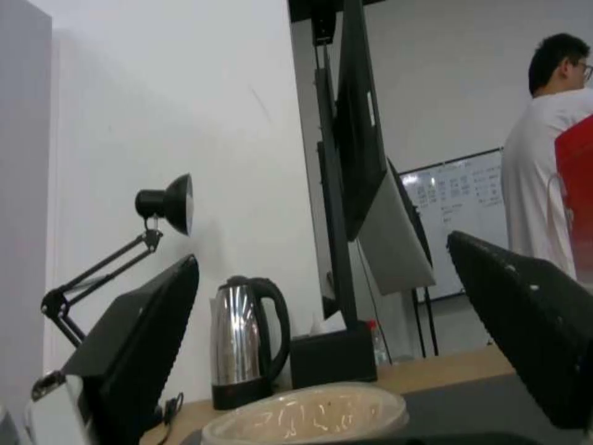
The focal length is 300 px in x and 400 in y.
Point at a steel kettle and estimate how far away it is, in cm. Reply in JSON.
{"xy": [244, 368], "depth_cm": 71.0}
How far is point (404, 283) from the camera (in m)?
2.000
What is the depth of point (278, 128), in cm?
92.1
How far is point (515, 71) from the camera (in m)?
2.903
